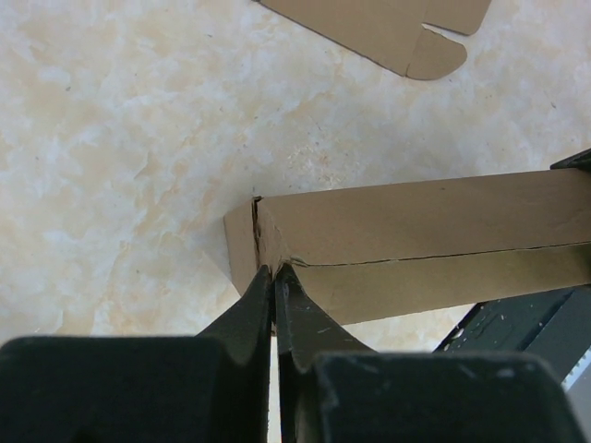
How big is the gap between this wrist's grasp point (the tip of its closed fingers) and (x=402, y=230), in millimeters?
55

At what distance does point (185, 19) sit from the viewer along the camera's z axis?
1.149 ft

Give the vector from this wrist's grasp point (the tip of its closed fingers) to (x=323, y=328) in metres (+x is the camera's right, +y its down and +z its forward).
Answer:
(0.013, 0.004, -0.061)

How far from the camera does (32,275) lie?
0.312m

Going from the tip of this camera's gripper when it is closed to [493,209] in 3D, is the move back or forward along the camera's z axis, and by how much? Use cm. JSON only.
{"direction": "forward", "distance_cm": 2.8}

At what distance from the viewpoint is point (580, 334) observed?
0.420 metres

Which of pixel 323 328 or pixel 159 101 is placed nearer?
pixel 323 328

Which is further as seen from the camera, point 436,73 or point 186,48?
point 436,73

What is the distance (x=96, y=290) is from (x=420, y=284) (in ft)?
0.868

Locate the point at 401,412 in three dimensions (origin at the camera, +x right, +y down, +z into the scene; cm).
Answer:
(0.8, 1.4, 3.1)

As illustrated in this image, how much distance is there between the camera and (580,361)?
420 millimetres

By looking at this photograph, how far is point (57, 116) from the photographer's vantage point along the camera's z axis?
322mm

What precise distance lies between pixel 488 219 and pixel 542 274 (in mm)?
52

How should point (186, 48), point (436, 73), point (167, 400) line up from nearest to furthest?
point (167, 400), point (186, 48), point (436, 73)

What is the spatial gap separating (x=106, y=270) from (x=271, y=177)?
0.533 ft

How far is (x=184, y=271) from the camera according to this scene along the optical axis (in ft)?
1.113

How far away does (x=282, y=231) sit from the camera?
0.160 metres

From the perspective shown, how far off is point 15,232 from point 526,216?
0.353 m

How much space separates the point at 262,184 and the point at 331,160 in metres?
0.070

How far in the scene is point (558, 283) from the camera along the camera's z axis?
0.203 meters

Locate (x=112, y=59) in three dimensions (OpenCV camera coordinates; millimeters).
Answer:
(-158, -140, 334)

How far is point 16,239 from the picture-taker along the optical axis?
310 mm

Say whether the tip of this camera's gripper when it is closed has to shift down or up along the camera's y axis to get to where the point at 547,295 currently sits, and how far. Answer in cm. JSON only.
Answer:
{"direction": "down", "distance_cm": 5.7}

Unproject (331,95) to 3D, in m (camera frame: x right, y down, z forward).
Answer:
(0.033, -0.119, 0.378)

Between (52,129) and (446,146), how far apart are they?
0.362 metres

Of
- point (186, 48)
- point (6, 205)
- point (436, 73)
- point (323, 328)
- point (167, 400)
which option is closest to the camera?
point (167, 400)

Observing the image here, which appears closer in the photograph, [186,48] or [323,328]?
[323,328]
